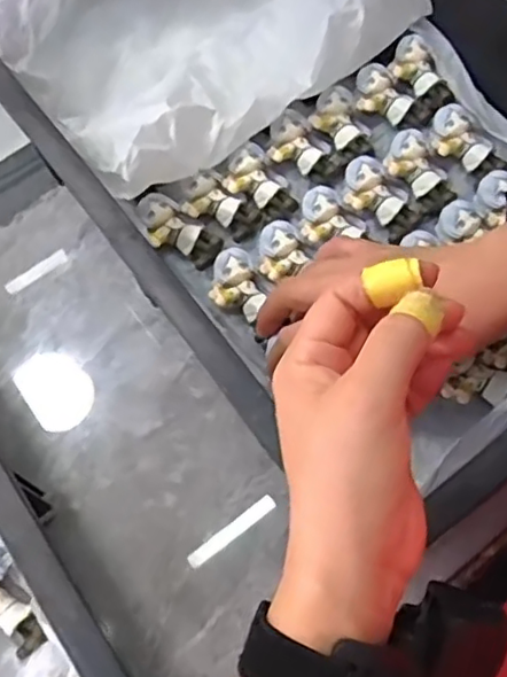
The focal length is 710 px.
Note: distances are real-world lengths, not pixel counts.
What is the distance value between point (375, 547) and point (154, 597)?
0.656 feet

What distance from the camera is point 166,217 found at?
0.474 meters

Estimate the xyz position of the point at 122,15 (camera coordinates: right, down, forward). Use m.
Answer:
(-0.095, -0.236, 0.514)

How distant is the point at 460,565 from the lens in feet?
1.305

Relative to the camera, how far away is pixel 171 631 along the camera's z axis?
0.391 metres

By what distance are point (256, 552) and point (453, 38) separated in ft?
1.217

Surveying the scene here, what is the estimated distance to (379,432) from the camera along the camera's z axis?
23.8 centimetres

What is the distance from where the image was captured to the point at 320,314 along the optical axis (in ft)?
0.940

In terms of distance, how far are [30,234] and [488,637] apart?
0.402 m

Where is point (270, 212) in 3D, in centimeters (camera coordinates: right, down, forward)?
(1.2, -8.7, 48.5)

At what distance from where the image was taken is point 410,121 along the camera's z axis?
498 mm

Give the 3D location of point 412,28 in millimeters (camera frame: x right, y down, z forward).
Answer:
(116, -226, 507)

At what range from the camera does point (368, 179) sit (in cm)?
46.9

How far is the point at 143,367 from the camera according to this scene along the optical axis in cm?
46.5

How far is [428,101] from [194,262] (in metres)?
0.205

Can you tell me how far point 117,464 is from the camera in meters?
0.436

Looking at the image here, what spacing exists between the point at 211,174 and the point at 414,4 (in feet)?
0.620
